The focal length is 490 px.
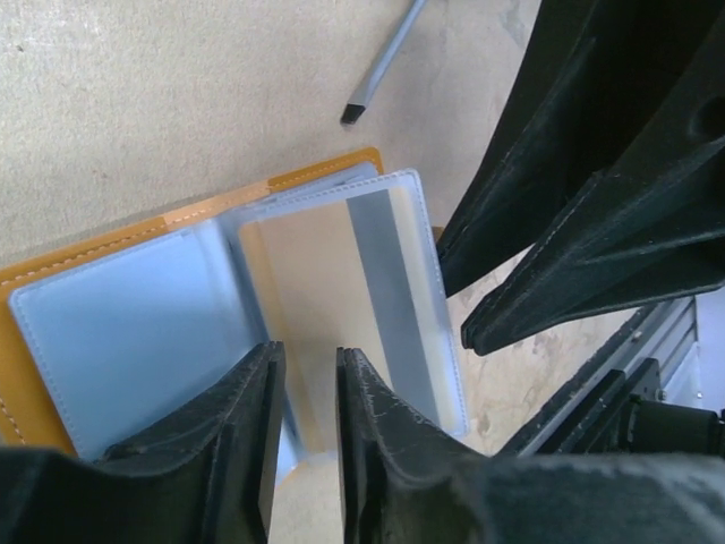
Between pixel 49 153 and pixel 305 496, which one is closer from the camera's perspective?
pixel 49 153

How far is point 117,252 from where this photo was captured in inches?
5.01

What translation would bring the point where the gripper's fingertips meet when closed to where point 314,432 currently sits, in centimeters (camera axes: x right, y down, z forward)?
(0.0, 2.9, 1.9)

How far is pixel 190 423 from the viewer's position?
0.273 feet

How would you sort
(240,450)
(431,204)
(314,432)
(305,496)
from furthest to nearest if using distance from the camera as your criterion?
1. (431,204)
2. (305,496)
3. (314,432)
4. (240,450)

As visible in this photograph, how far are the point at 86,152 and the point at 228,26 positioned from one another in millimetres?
66

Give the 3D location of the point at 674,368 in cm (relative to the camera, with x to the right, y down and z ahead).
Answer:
(35.7, 11.1, 57.4)

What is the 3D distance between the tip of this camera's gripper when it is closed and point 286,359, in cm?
1.6

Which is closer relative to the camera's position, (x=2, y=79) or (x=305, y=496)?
(x=2, y=79)

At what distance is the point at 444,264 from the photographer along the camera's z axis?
159mm

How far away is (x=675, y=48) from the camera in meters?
0.133

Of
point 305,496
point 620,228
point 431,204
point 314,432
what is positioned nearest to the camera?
point 620,228

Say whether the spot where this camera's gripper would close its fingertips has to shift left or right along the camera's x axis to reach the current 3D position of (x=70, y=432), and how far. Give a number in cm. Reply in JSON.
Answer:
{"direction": "left", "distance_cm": 5.6}

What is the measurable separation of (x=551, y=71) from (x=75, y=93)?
0.427 ft

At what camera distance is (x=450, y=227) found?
0.512ft

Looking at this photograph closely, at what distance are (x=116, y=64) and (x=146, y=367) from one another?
0.087m

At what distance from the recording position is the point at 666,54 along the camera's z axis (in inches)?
5.33

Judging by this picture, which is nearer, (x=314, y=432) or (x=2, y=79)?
(x=2, y=79)

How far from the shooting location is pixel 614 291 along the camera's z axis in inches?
5.96

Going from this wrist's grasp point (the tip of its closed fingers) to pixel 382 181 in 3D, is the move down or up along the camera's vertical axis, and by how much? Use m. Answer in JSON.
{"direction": "up", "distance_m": 0.052}

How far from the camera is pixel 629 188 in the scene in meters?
0.120

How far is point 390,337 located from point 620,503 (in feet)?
0.410

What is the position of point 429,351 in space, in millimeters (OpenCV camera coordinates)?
(21, 26, 158)

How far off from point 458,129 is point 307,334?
157mm

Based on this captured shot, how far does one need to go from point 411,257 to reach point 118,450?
0.330ft

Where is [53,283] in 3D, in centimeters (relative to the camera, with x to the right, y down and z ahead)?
(-7.6, 0.3, 11.4)

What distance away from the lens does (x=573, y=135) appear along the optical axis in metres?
0.149
